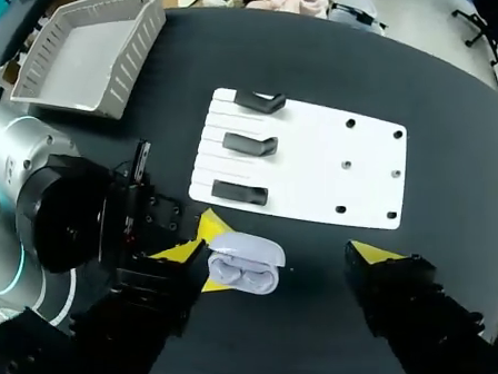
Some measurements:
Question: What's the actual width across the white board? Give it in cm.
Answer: 16.0 cm

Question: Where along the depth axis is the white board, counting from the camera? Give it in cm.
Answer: 30.9 cm

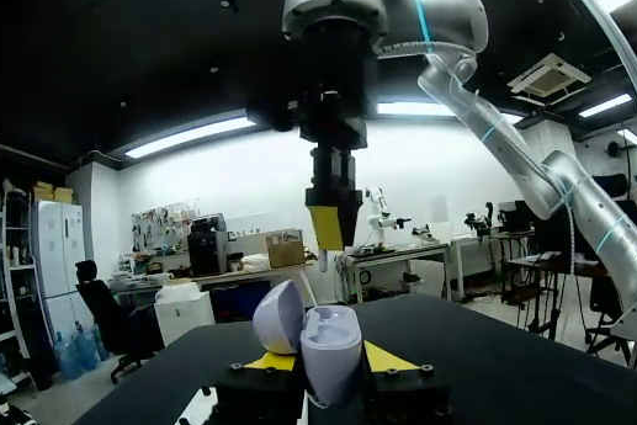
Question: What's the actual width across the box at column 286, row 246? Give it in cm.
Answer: 34.7 cm

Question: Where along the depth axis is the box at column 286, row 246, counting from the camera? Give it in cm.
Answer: 247.5 cm

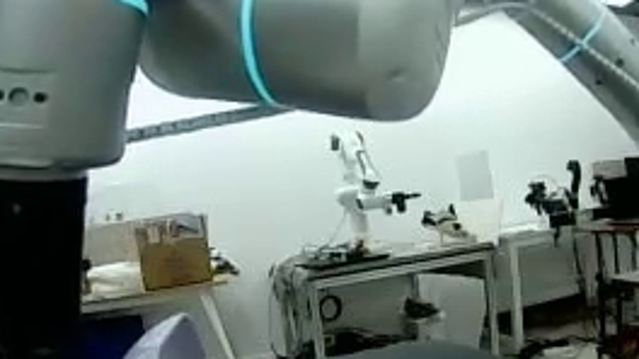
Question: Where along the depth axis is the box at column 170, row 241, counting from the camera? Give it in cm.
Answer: 247.1 cm

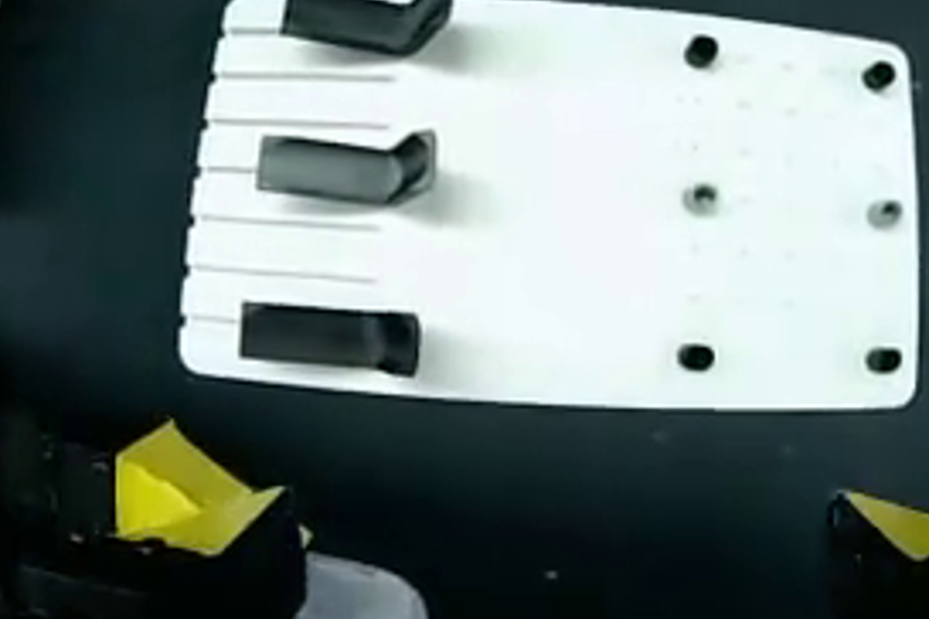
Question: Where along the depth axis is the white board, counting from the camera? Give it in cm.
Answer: 26.8 cm

